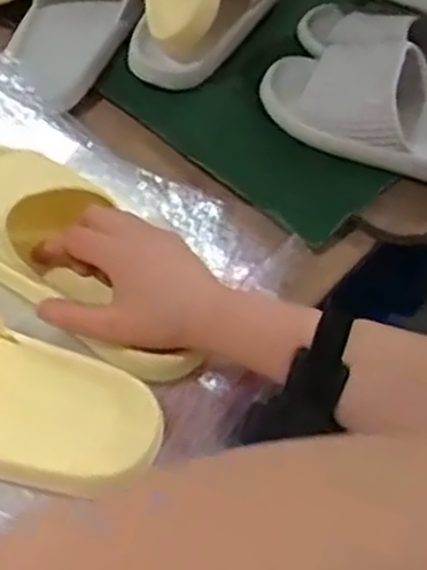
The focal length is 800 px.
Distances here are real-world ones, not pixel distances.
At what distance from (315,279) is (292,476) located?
1.450ft

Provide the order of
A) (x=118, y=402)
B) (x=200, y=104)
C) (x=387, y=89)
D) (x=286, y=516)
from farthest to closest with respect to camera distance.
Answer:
(x=200, y=104), (x=387, y=89), (x=118, y=402), (x=286, y=516)

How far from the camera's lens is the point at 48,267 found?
0.584 m

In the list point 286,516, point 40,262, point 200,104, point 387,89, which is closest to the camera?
point 286,516

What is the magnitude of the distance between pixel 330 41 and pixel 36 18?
0.303 m

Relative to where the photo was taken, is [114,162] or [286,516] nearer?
[286,516]

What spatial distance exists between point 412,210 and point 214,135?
0.624 feet

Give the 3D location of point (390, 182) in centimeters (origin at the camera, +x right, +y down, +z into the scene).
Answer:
(15.4, -8.9, 68.8)

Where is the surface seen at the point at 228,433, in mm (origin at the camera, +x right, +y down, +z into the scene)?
(11, 100, 550)

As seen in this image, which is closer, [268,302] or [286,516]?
[286,516]

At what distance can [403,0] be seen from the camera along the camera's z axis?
0.728 meters

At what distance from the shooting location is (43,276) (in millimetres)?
580

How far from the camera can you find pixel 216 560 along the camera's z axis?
0.199 m

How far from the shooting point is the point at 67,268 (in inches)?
22.93

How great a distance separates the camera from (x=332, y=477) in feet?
0.668

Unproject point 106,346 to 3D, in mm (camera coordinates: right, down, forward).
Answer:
(-73, 42, 551)

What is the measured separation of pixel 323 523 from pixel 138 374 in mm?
359

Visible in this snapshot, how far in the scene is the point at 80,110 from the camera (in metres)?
0.772

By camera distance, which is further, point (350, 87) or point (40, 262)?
point (350, 87)

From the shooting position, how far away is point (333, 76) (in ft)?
2.317

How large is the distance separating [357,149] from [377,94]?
1.97 inches

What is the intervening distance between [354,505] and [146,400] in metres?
0.329

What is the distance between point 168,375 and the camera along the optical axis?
55.4 cm
